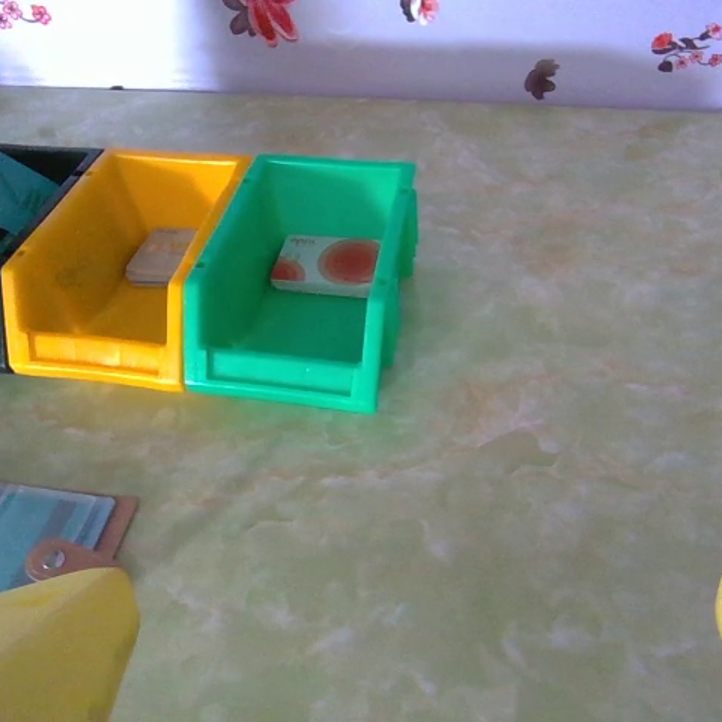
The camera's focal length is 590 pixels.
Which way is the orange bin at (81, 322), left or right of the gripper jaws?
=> left
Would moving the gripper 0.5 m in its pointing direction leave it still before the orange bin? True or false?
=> false
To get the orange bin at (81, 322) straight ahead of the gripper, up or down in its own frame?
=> down
